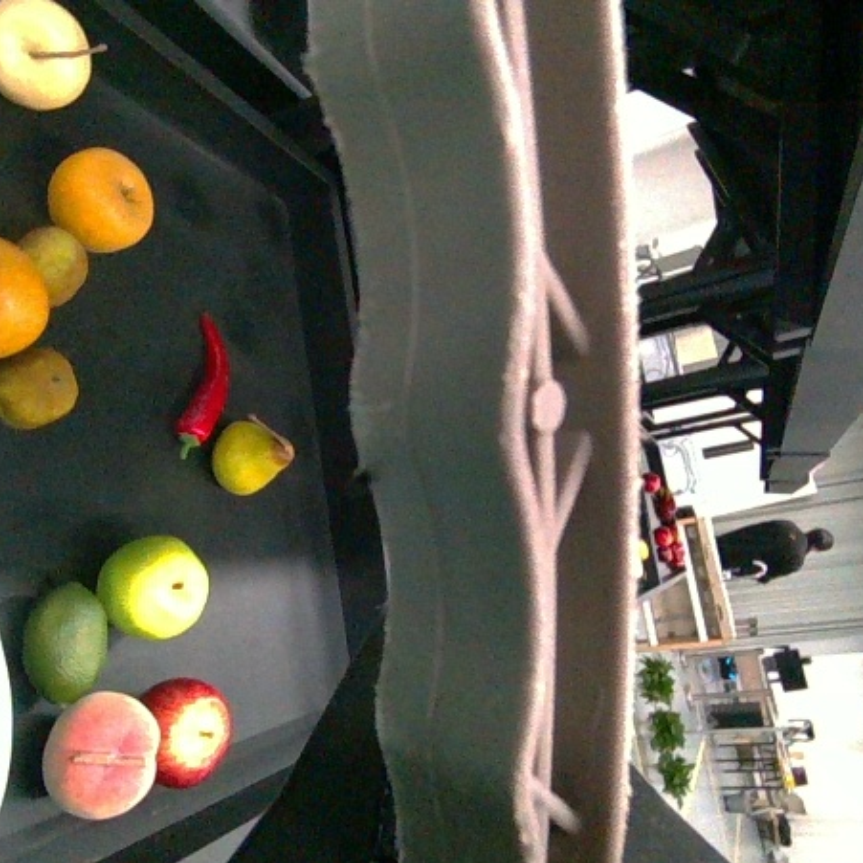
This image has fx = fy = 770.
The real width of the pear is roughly 7.3 centimeters.
